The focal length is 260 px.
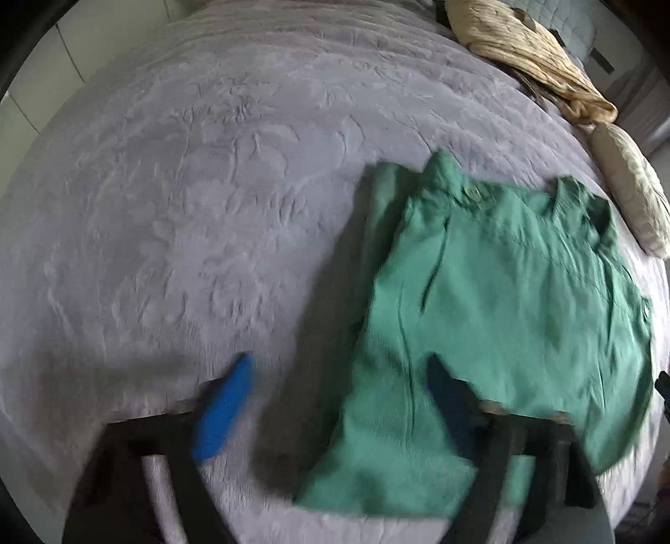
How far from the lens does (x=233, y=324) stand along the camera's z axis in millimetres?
152

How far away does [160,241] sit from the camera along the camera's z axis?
15.5 cm

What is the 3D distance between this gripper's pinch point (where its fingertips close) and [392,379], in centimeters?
4.1

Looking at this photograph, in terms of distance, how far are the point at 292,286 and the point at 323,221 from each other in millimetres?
50

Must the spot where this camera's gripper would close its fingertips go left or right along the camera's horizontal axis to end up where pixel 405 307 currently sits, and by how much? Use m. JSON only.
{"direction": "right", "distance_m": 0.043}

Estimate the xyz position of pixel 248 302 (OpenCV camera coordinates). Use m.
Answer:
(-0.056, 0.013, 0.157)

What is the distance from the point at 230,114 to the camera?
18.5 centimetres

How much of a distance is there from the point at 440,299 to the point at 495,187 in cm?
13.4

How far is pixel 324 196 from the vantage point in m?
0.179

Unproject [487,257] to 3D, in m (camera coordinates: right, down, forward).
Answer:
(0.117, -0.019, 0.175)

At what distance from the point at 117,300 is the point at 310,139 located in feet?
0.645

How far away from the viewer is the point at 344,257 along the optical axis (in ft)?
0.565

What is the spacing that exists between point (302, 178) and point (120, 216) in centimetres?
15.9

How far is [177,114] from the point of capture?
0.608 ft

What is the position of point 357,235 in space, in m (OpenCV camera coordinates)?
(0.015, -0.032, 0.177)

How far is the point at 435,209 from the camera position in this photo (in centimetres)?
17.9

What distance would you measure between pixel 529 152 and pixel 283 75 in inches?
12.50

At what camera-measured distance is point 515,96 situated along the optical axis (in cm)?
28.4

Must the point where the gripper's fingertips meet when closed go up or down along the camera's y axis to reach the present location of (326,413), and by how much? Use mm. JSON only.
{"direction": "down", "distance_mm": 49}

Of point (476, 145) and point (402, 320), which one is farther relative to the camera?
point (476, 145)

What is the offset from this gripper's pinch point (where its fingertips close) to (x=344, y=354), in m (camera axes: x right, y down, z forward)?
(0.005, 0.011, 0.031)

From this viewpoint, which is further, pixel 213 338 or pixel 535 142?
pixel 535 142

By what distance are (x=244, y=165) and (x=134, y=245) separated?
10.6 centimetres

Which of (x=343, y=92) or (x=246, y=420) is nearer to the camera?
(x=246, y=420)

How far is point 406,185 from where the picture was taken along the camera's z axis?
0.191 m
